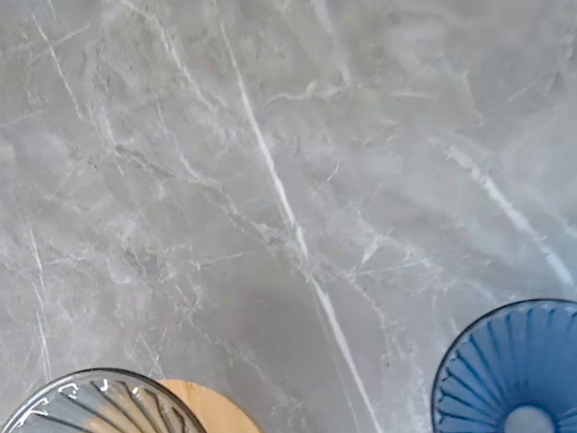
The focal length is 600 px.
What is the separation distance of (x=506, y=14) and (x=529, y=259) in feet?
0.513

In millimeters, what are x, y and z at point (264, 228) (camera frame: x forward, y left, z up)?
(420, 19, -10)

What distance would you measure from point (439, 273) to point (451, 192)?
0.164ft

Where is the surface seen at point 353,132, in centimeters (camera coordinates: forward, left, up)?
(42.9, -4.1, 5.0)

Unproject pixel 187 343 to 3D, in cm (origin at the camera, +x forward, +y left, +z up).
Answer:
(40.3, 7.1, -8.3)

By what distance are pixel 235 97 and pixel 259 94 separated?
0.019m

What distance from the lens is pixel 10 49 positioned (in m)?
0.557

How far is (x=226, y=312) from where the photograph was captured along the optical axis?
1.326 ft

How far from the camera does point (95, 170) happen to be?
479 mm

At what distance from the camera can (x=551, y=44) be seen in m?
0.415

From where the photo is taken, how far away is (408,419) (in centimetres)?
34.9

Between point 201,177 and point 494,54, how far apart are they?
208 mm

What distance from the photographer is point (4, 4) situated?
580 millimetres

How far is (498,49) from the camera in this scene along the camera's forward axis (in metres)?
0.424

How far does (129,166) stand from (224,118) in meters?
0.082

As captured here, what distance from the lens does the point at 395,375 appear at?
14.19 inches

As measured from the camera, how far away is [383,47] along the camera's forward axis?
1.470ft
